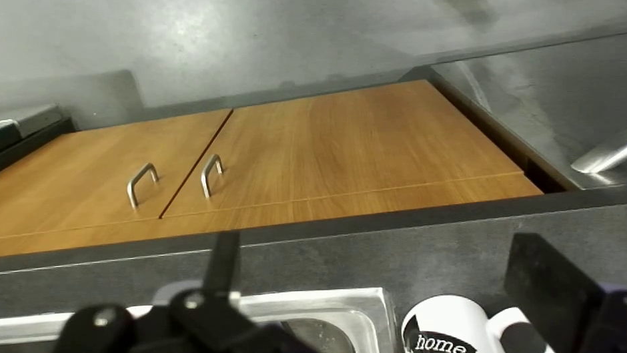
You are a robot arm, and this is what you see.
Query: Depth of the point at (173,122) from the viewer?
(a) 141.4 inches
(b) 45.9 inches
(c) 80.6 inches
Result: (b)
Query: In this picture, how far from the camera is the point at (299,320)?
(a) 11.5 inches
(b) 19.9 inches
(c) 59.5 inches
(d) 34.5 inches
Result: (b)
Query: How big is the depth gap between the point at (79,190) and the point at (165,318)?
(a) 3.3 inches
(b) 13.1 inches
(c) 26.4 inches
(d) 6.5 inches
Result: (c)
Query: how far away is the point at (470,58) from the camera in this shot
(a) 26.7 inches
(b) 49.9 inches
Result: (b)
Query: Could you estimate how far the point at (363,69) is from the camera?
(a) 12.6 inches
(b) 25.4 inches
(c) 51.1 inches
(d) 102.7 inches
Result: (c)
